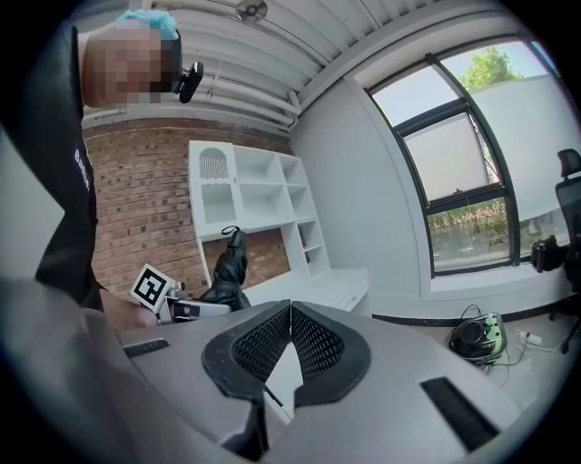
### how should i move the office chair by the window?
roll it slowly, clear of the cables

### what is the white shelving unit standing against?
it's standing against a brick wall.

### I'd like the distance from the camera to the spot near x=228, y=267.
27 cm.

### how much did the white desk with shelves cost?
can't tell its price from a photo

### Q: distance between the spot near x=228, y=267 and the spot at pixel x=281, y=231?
96 cm.

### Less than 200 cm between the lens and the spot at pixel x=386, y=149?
Yes.

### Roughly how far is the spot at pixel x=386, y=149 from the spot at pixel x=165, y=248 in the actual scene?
187 cm.

